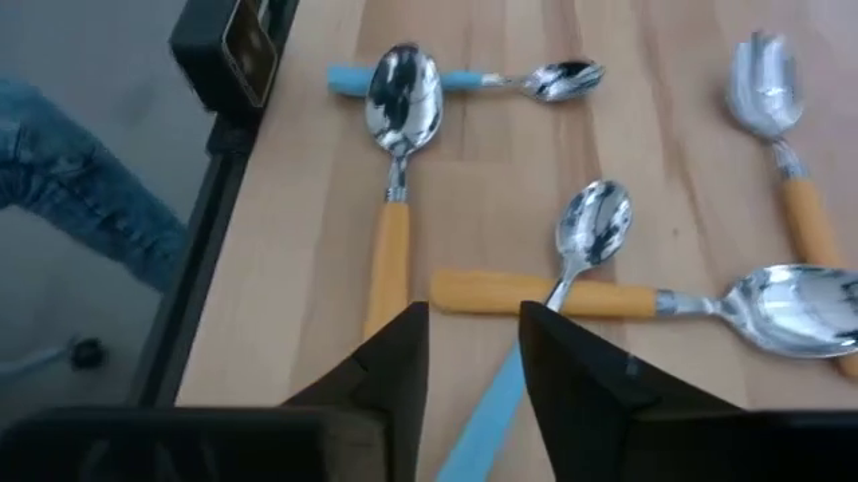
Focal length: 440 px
The lateral and vertical move bringing the gripper in line with the blue-handled spoon at (565,81) is 6cm right and 5cm up.
Only counting the approach direction, the blue-handled spoon at (565,81) is forward of the fingertip plane by 16cm.
